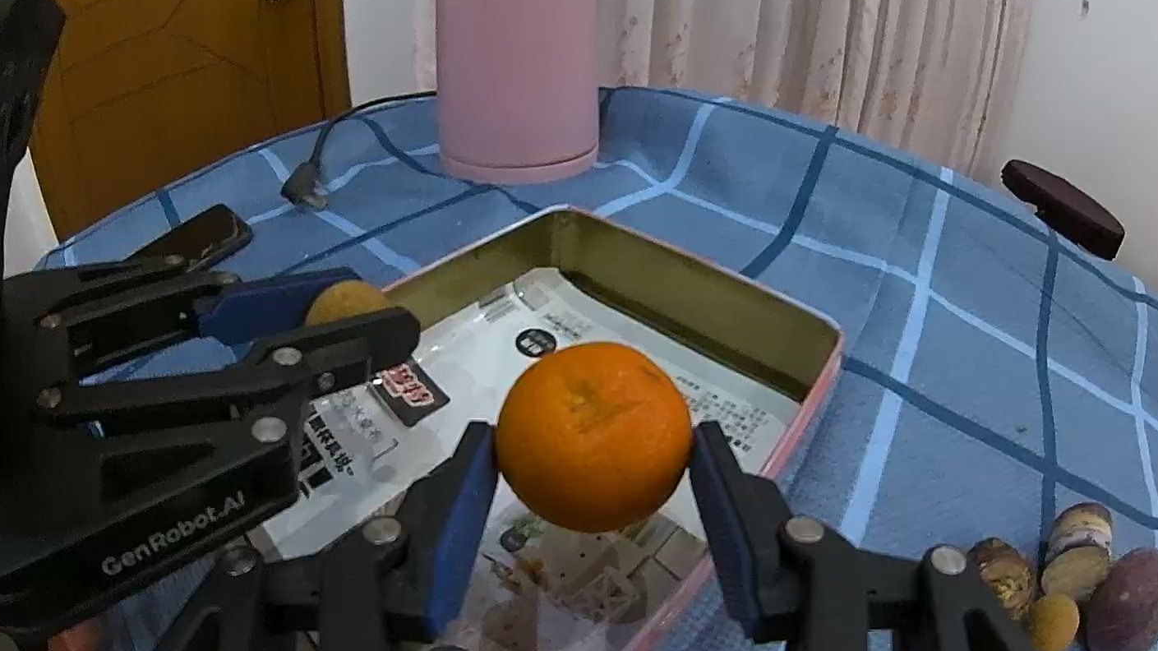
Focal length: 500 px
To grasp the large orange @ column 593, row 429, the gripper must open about 43 millimeters.
